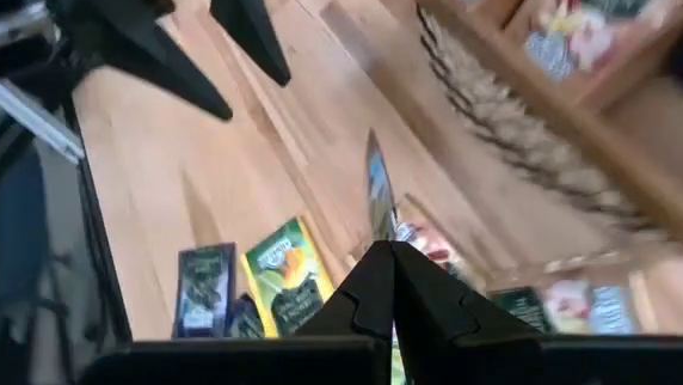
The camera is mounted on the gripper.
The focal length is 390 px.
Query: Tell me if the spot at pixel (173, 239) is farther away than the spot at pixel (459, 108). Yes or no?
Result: yes
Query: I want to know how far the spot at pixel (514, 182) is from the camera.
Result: 22.9 centimetres
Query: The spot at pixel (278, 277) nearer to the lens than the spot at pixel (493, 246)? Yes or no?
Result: no
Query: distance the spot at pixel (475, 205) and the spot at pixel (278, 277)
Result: 15.3 centimetres
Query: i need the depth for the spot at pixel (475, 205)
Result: 23.7 centimetres
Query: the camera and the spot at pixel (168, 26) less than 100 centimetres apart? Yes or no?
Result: yes
